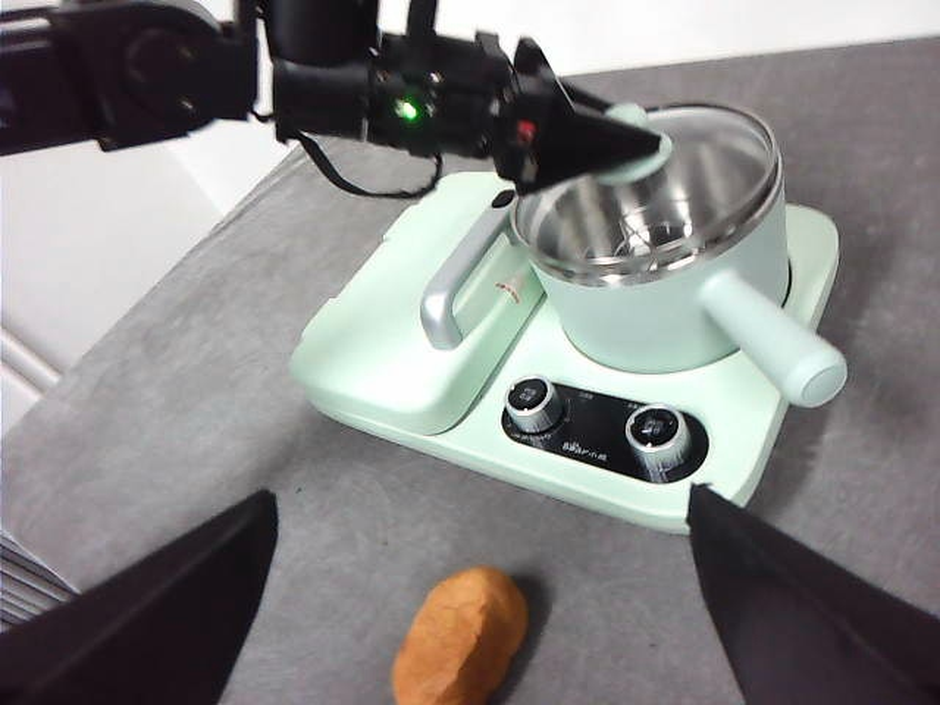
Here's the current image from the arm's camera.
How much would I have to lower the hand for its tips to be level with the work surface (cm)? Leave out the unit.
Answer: 28.2
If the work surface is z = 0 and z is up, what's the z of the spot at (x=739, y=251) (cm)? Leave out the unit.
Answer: 13.0
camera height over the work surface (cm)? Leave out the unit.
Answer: 38.3
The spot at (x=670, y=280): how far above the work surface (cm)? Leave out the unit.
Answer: 13.3
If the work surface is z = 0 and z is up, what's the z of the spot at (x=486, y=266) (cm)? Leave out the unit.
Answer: 10.0
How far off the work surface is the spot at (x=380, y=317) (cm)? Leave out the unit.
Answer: 8.8
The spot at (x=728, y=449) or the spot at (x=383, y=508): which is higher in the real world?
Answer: spot at (x=728, y=449)
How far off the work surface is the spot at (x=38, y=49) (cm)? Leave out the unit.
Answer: 34.9
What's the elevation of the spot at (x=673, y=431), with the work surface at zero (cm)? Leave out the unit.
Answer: 7.2
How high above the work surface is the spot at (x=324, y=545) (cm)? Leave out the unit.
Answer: 0.0
